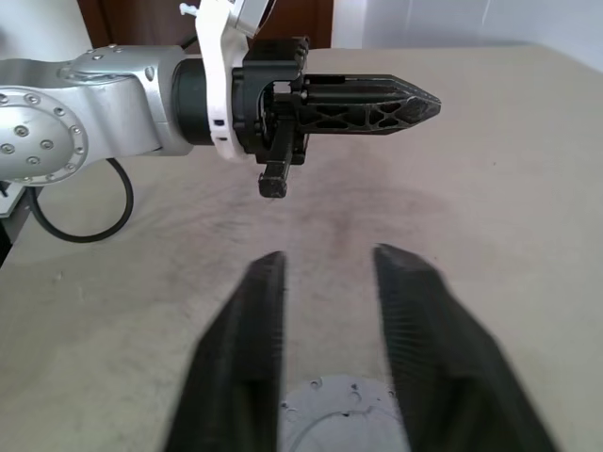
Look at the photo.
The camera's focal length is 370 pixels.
Point (341,294) appears at a camera distance of 10in.
Point (563,327) and point (341,294) sit about 5in from each other.
When point (128,109) and point (423,270) are compared by distance to the camera, the closer is point (423,270).
Looking through the camera, point (113,351) is about 8in away.
The photo places point (563,327) at a depth of 9in.
